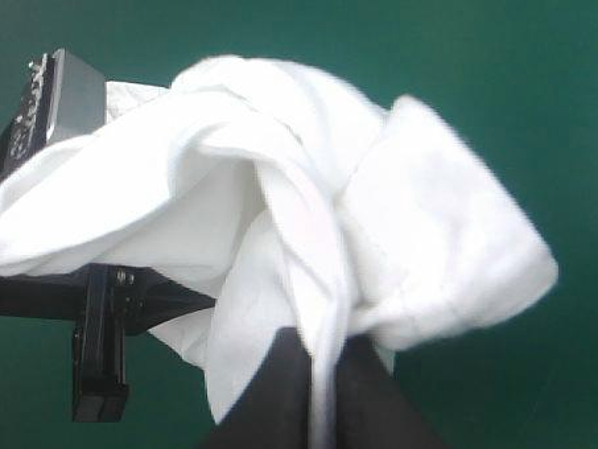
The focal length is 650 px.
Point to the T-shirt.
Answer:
(329, 218)

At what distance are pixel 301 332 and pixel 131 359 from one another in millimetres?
352

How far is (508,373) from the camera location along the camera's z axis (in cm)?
26.7

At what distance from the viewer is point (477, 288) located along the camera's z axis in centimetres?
10.7

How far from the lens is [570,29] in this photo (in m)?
0.273

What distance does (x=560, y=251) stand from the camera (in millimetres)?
261

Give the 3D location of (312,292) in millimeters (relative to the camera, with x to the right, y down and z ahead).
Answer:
(2, 12, 115)

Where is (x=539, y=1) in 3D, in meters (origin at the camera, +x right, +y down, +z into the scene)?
(0.106, -0.098, 0.284)

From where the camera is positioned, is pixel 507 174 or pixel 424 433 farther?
pixel 507 174

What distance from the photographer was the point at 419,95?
1.047 ft

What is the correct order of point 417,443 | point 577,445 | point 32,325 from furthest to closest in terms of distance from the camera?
point 32,325
point 577,445
point 417,443

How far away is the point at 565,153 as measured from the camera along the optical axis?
10.44 inches

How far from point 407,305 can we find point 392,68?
0.245m

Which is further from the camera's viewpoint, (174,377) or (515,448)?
(174,377)

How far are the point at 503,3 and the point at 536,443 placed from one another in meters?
0.191

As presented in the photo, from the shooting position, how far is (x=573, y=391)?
0.249m

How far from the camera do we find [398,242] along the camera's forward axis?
0.378ft
